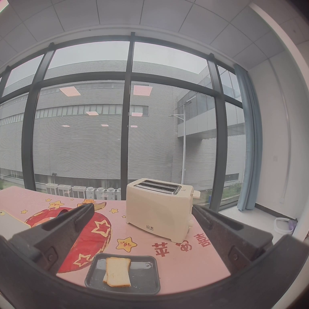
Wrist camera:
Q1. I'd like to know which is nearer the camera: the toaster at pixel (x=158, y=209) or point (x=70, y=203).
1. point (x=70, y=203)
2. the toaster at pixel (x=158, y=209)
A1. 2

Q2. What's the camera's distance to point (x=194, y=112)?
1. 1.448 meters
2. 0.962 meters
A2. 1

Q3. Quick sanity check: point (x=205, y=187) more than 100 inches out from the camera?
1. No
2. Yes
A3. 1

